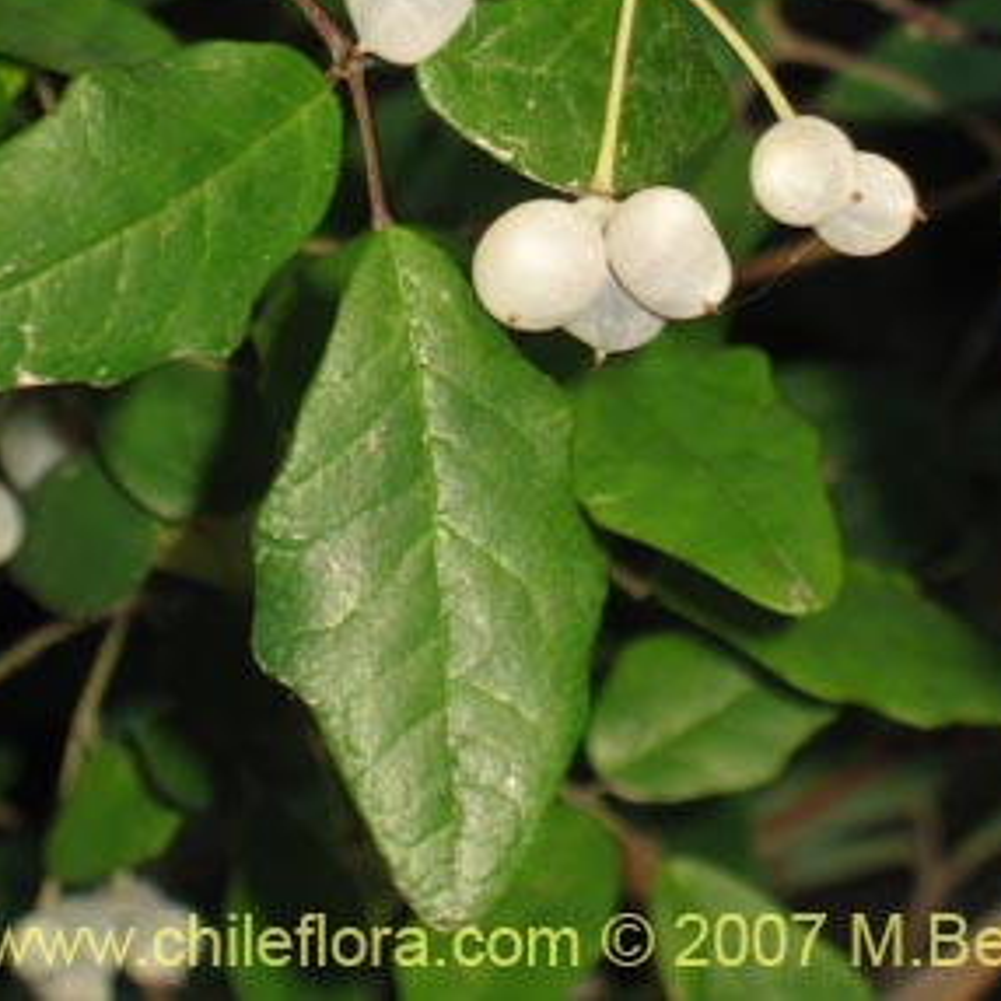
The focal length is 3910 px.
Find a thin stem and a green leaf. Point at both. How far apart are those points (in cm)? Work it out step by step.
Thin stem: pixel (617, 75), depth ≈ 18.8 cm
Green leaf: pixel (432, 575), depth ≈ 18.7 cm
Difference in the image plane ≈ 2.6 cm
Depth difference = 18.8 − 18.7 = 0.1 cm
Straight-line distance = √(difference in the image plane² + depth difference²) = √(2.6² + 0.1²) = 2.6 cm
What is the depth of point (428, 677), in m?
0.186
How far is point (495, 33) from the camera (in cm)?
19.1
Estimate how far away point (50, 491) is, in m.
0.244
